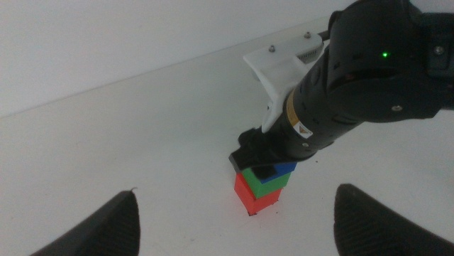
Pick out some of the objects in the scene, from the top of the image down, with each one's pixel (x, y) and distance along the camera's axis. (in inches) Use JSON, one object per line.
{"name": "green block", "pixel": [259, 190], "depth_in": 17.0}
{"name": "red block", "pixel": [253, 205], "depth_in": 18.3}

